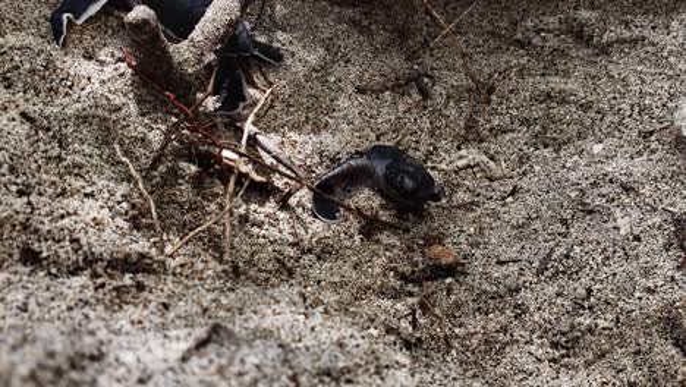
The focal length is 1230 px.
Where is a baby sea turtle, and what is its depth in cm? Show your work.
Position in the image: (378, 178)
Edges: (315, 186), (431, 176)
Apparent span = sqrt((431 - 315)^2 + (186 - 176)^2) = 116 px
Physical span: about 3.9 cm
Depth = focal length * physical span / apparent span = 1230 * 3.9 / 116 = 41.4 cm
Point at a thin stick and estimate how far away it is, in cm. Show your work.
Position in the image: (246, 154)
Edges: (126, 63), (405, 230)
Apparent span = sqrt((405 - 126)^2 + (230 - 63)^2) = 325 px
Physical span: about 10.7 cm
Depth = focal length * physical span / apparent span = 1230 * 10.7 / 325 = 40.5 cm
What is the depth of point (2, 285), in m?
0.337
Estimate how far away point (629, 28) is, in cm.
47.7
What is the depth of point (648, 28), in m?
0.477
